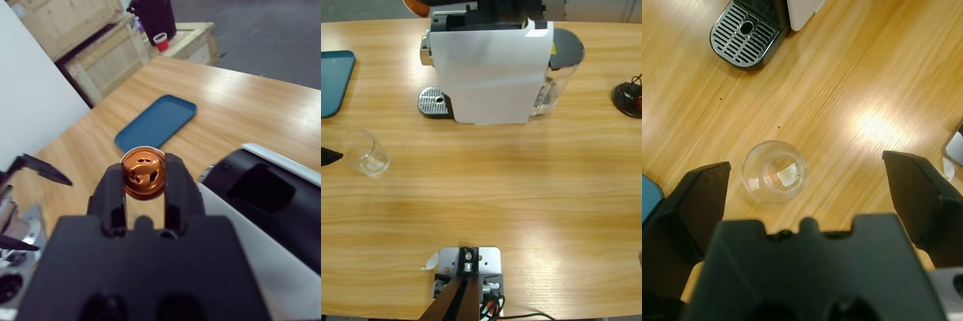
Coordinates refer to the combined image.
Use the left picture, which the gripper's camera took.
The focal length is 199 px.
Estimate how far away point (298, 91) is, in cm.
44.6
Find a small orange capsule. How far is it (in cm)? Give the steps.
Position in the image: (144, 173)
Edge pixels: (143, 146), (143, 200)
Size in pixels = 200 - 146 = 54 px
Real size ≈ 3.1 cm
Depth = focal length * real size / size in pixels = 199 * 3.1 / 54 = 11.4 cm
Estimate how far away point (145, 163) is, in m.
0.113
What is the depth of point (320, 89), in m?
1.291
